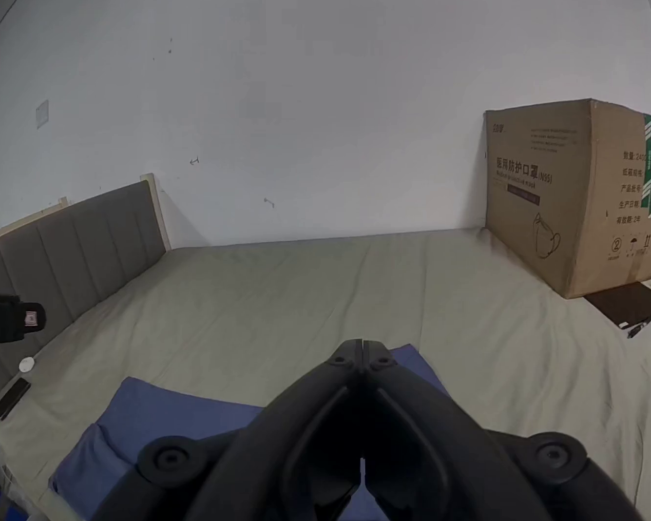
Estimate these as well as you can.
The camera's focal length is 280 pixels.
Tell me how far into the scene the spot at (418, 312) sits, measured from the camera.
approx. 0.61 metres
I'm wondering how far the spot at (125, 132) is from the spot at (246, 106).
approx. 0.70 metres
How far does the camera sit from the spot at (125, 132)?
approx. 1.08 metres
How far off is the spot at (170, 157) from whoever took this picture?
approx. 1.11 metres
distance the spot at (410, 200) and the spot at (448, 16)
approx. 0.80 metres
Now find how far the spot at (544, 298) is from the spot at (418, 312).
approx. 0.34 metres
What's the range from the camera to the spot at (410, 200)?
approx. 1.08 metres
